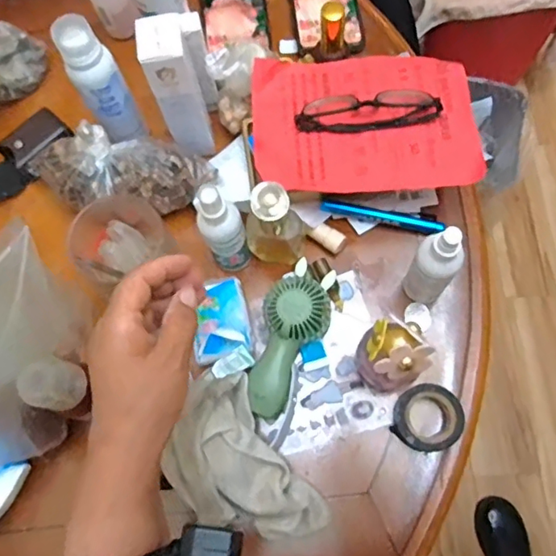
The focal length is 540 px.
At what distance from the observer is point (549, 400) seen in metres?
1.18

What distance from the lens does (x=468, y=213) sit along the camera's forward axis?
55.0 centimetres

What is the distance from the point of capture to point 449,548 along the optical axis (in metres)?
1.11

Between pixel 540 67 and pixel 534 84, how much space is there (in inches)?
1.79

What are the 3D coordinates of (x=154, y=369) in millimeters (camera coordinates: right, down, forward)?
(-75, 55, 329)

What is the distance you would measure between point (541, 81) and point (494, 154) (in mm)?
361

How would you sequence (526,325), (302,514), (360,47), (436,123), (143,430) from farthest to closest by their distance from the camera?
(526,325) > (360,47) > (436,123) > (302,514) > (143,430)

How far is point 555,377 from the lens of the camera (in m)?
1.19

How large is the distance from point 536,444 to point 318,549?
0.88 meters

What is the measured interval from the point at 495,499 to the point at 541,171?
0.80 meters

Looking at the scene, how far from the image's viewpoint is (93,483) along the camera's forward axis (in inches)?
12.22

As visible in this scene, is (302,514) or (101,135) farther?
(101,135)

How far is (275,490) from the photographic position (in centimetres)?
44.1

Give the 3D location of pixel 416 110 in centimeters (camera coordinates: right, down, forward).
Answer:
(12.9, -15.6, 50.3)

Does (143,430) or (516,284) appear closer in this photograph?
(143,430)

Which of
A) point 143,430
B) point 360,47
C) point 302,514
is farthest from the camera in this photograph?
point 360,47

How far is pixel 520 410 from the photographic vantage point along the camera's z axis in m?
1.17

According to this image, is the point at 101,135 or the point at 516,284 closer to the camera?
the point at 101,135

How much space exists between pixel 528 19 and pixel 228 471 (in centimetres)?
129.6

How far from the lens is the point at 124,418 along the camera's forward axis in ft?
1.06

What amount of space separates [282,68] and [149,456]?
389 mm

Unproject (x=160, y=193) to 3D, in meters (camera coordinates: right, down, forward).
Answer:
(-0.115, -0.083, 0.532)

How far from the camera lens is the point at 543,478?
3.717 feet
